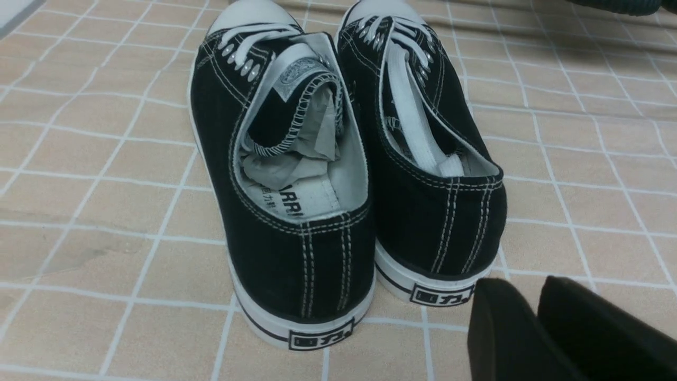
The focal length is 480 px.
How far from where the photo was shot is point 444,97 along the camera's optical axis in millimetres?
281

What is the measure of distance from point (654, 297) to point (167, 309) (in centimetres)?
25.1

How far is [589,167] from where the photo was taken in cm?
33.0

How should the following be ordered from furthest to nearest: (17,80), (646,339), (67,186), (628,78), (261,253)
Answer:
(628,78), (17,80), (67,186), (261,253), (646,339)

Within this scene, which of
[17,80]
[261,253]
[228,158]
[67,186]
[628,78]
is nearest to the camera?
[261,253]

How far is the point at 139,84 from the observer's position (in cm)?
35.1

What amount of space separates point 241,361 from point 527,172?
220 mm

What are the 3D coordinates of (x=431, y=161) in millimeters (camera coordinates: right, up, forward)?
(46, 18, 245)

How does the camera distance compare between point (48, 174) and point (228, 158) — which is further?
point (48, 174)

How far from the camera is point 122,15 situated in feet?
1.387

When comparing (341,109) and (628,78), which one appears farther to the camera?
(628,78)

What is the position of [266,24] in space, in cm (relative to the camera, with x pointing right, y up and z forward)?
(-4.8, 11.2, 31.2)

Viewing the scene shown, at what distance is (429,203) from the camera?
0.200 m

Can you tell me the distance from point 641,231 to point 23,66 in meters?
0.438

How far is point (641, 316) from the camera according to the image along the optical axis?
248mm

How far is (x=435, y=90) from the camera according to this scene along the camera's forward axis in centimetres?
27.9

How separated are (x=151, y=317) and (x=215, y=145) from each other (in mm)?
87

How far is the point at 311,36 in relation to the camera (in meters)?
0.262

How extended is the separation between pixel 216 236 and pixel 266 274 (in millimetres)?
83

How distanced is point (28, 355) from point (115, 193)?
98 millimetres

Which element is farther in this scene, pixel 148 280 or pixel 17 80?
pixel 17 80

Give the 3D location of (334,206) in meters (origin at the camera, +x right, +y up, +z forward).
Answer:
(-0.004, -0.005, 0.250)

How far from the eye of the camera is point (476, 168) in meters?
0.227
